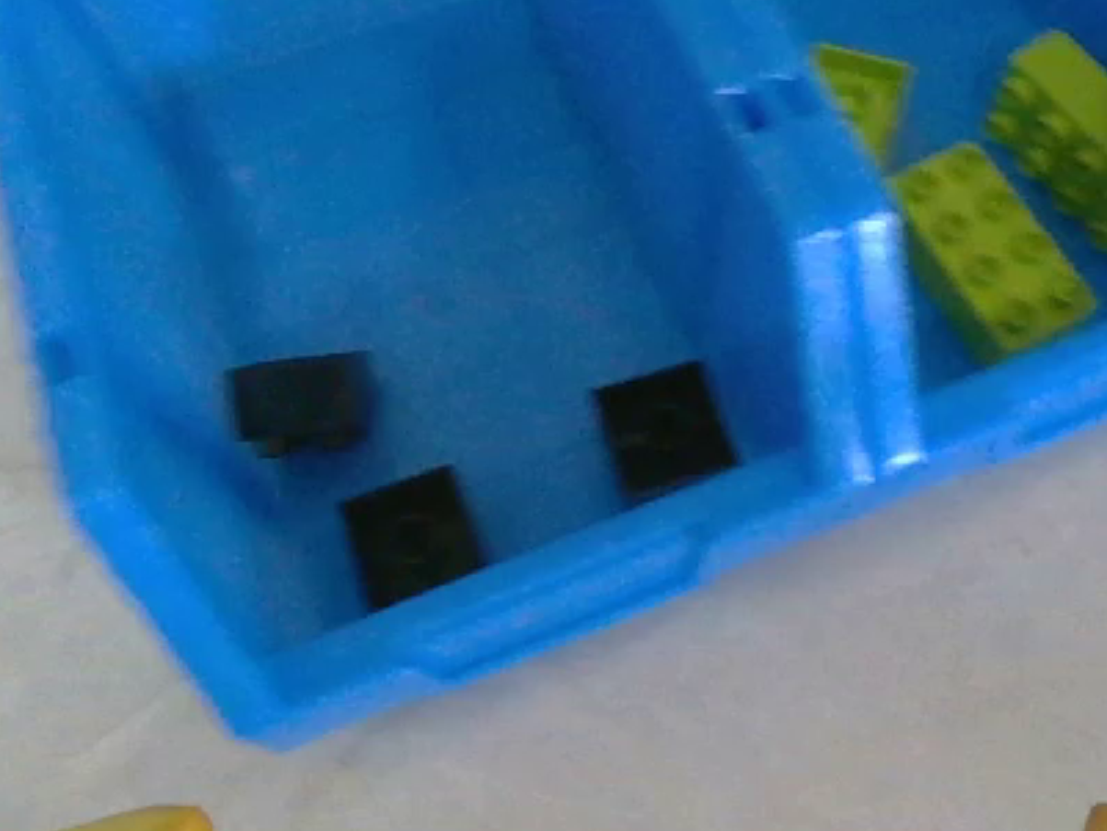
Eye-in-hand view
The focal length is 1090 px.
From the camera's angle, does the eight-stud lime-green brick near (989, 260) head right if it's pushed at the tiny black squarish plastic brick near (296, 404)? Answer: no
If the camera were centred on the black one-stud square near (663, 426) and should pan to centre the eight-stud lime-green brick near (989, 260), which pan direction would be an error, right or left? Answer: left
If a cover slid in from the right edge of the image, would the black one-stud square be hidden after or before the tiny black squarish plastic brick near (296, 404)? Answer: before
